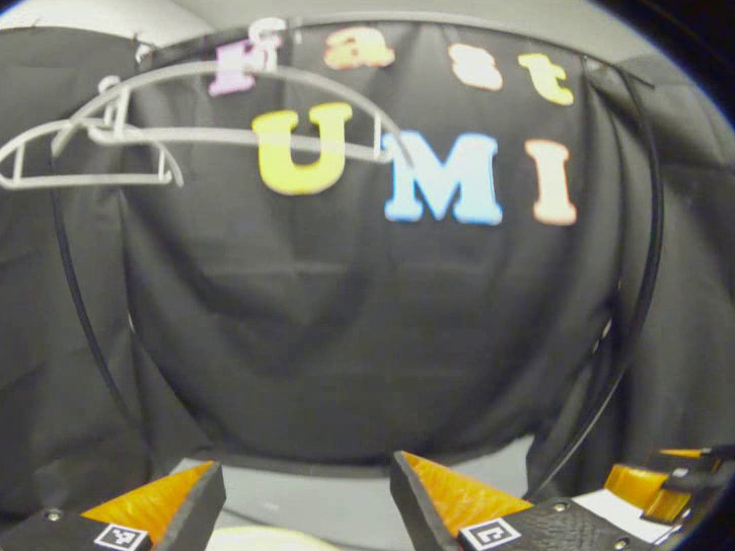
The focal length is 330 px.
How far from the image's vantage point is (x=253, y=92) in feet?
2.976

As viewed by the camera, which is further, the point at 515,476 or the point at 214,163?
the point at 515,476

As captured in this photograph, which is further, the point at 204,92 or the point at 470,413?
the point at 470,413

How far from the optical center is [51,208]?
647mm

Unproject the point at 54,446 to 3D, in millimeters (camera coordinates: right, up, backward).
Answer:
(-1052, -654, -553)

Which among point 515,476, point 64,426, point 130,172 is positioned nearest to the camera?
point 64,426

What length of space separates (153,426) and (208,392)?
0.325 meters

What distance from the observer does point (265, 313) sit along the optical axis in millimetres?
1035

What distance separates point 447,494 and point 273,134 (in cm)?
109.3

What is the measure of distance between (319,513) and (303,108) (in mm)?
1701

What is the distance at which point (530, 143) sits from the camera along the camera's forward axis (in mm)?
915

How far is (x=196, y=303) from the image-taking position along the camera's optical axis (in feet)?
3.371

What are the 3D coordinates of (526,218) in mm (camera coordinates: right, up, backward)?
(536, 224, -976)

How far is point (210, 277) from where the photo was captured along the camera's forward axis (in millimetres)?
1008

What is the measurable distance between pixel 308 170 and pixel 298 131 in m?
0.162

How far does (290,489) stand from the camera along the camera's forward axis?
1064mm

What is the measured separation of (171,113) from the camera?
35.35 inches

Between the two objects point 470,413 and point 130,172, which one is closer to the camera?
point 130,172

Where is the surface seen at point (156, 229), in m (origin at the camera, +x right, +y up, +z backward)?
(-0.730, 0.208, -0.960)

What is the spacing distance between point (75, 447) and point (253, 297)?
0.968 meters

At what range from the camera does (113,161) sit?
0.885 meters

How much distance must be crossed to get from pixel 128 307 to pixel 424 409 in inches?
49.08

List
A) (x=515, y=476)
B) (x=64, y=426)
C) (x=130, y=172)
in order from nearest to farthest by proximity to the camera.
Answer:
1. (x=64, y=426)
2. (x=130, y=172)
3. (x=515, y=476)
